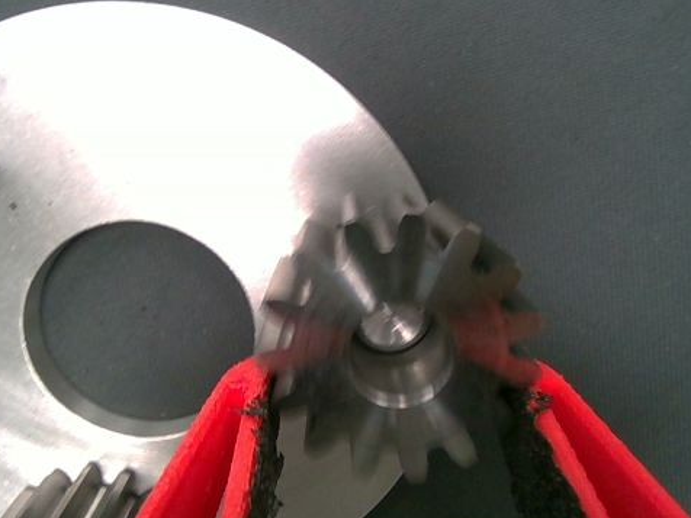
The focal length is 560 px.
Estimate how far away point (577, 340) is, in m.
0.13
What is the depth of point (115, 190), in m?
0.11
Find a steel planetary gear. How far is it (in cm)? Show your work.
Position in the image: (392, 302)
Edges: (318, 449), (473, 224)
Span in the image = sqrt((473 - 318)**2 + (449 - 224)**2) = 273 px
Real span ~ 4.2 cm
Distance from the camera = focal length * real span / span in the image = 560 * 4.2 / 273 = 8.6 cm
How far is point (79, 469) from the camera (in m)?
0.13
